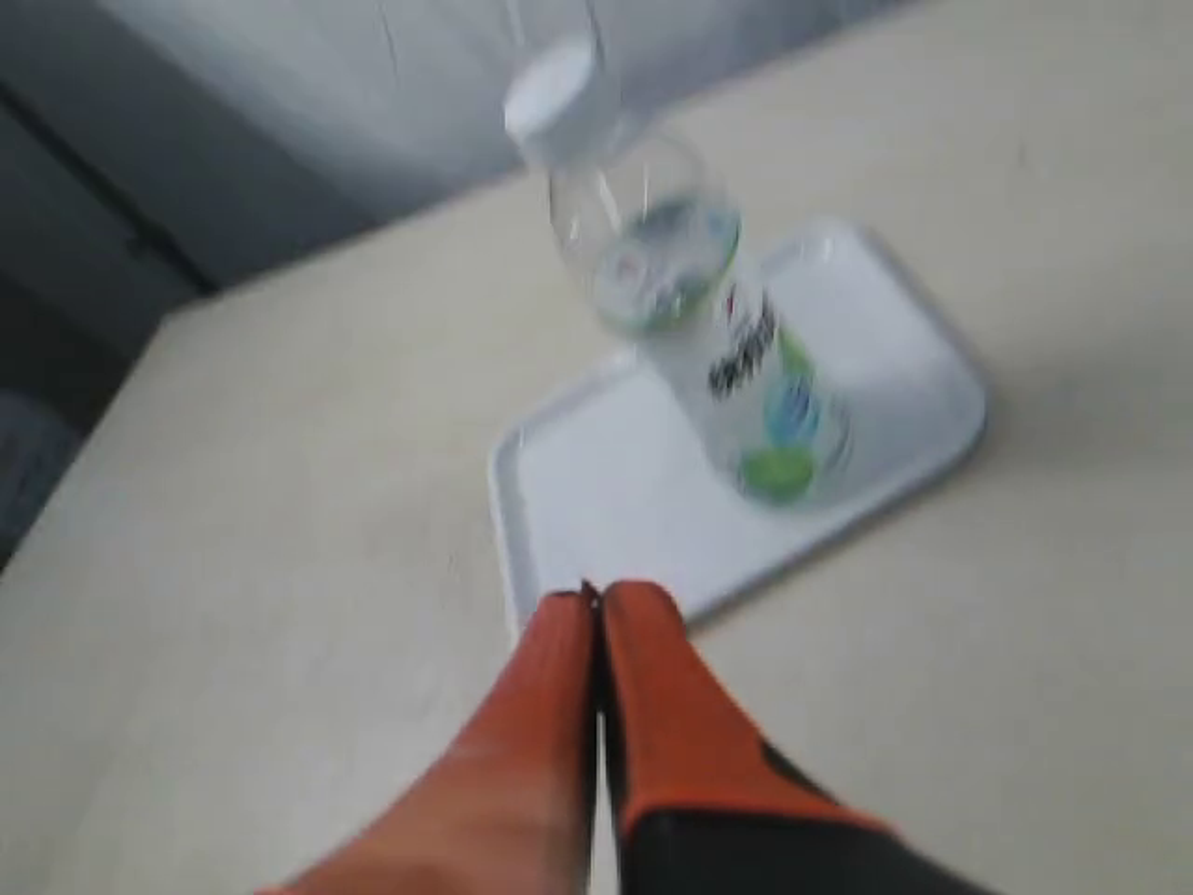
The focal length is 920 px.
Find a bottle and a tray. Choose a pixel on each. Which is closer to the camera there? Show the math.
Bottle: at (647, 232), depth ≈ 33.3 cm
Tray: at (606, 493), depth ≈ 52.8 cm
Compare the depths: 33.3 < 52.8
Answer: bottle
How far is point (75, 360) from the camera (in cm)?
142.7
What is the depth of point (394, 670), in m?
0.536
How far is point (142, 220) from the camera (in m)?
1.073
